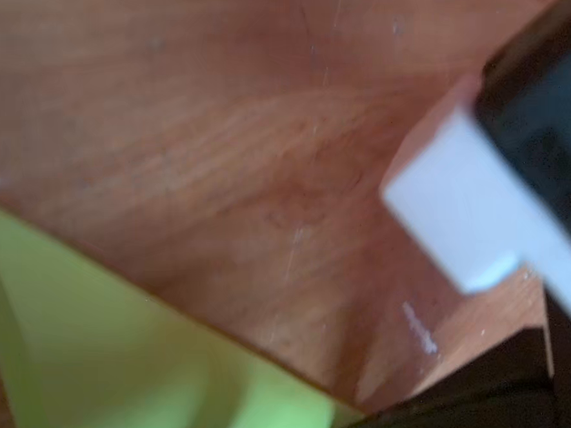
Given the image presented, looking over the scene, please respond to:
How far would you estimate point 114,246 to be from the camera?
125 mm

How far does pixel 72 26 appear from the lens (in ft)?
0.42

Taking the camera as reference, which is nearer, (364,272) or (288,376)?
(288,376)

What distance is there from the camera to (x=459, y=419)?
0.11 meters

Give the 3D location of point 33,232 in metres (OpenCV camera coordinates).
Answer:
(-0.059, 0.005, 0.116)

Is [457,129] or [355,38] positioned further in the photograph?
[355,38]

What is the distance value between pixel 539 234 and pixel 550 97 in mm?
22

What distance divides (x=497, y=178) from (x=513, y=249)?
0.01 metres

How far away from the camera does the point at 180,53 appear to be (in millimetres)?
143

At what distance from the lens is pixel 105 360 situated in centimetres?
11.8

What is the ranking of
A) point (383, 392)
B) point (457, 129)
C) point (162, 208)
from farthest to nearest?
point (383, 392) → point (162, 208) → point (457, 129)

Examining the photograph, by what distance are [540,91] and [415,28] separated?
15.8cm

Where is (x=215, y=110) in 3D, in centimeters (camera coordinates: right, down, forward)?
(-2.0, -3.0, 14.6)

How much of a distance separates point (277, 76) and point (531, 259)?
0.369 ft

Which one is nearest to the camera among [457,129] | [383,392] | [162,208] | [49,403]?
[457,129]

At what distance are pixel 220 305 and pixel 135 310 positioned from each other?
0.080ft

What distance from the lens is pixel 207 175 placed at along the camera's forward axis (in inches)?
5.55

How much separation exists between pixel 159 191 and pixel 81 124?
0.02 metres

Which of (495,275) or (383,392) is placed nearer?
(495,275)

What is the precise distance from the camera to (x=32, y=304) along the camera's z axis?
11.3 centimetres

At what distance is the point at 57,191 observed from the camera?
0.12 m

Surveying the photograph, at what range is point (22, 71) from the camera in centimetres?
12.1

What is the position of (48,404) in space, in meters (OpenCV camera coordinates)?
(-0.055, 0.043, 0.111)
